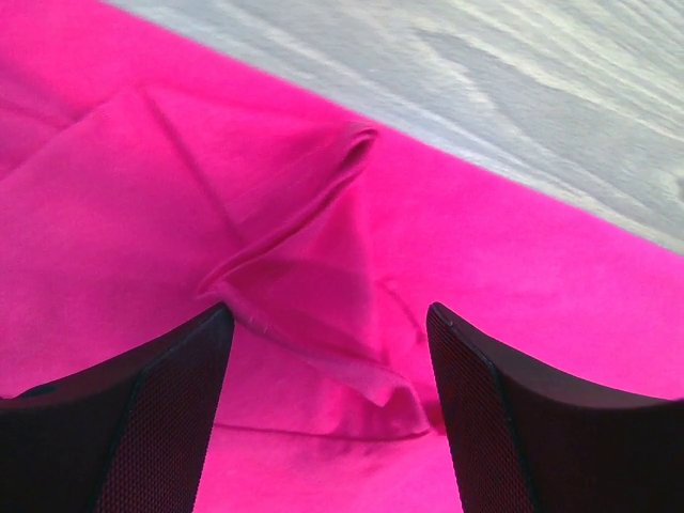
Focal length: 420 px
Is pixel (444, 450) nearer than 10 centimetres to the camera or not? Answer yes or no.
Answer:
no
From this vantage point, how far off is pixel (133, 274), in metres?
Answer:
It's 0.155 metres away.
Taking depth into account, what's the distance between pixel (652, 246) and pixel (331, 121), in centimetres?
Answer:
21.4 centimetres or so.
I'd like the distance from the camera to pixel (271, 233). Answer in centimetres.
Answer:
That's 16.7 centimetres.
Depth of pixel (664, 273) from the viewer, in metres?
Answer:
Roughly 0.260 metres.
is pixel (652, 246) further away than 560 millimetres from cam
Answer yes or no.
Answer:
no
